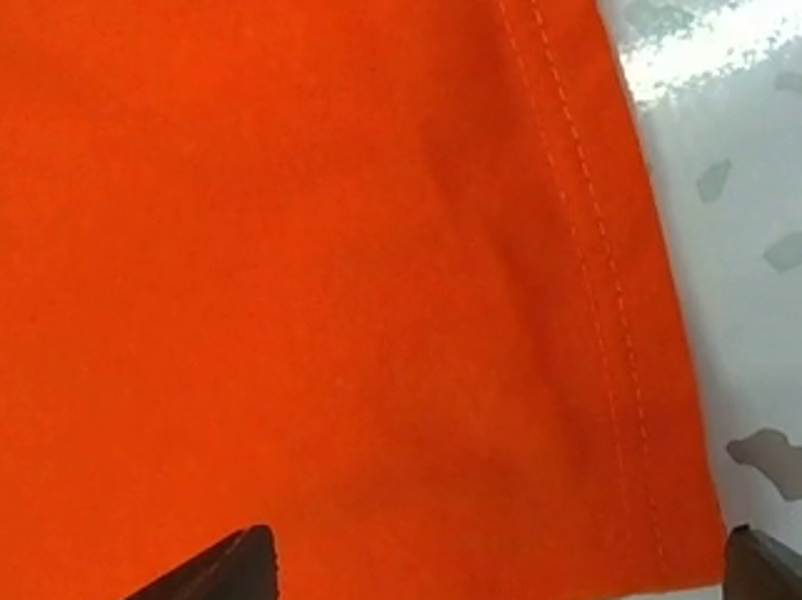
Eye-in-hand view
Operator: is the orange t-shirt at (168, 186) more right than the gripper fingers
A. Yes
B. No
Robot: B
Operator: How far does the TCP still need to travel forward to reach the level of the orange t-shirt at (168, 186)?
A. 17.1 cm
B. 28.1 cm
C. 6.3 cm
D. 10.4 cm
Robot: D
